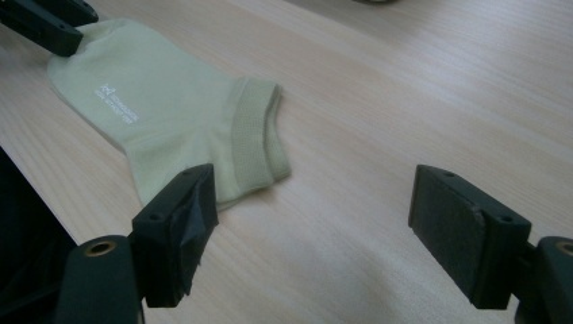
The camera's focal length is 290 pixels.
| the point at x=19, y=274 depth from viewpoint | 0.209 m |
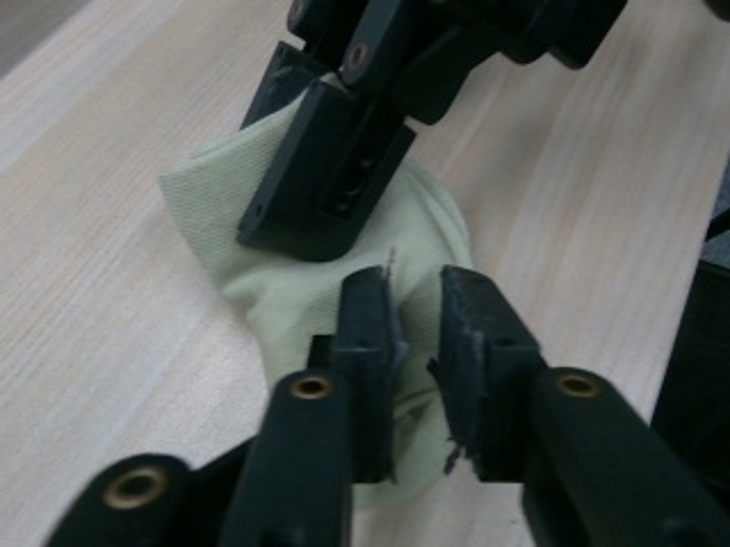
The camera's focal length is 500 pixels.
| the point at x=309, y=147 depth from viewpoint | 0.103 m |
